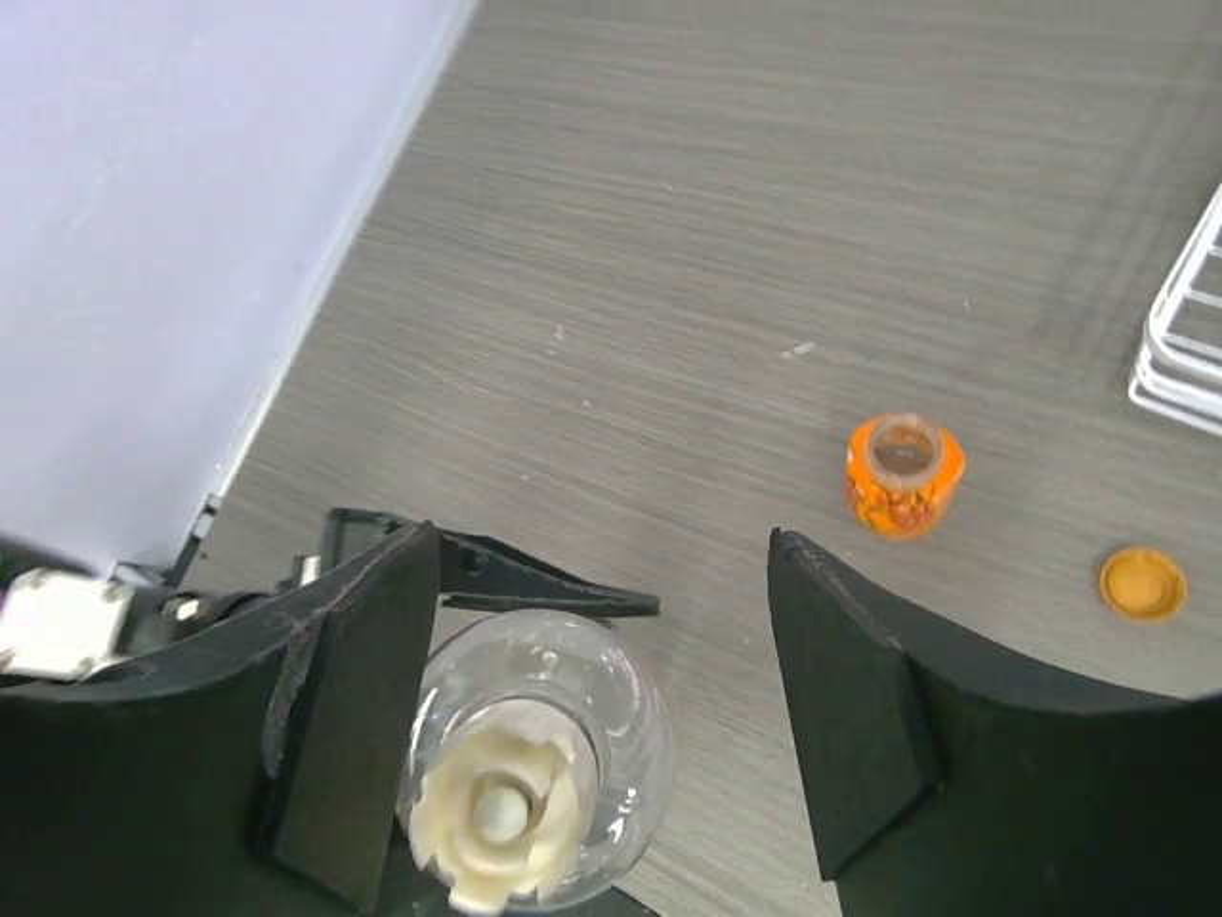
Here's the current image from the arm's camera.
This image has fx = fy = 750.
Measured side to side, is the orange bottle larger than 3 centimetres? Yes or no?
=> Yes
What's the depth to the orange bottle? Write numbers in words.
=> Thirty-nine centimetres
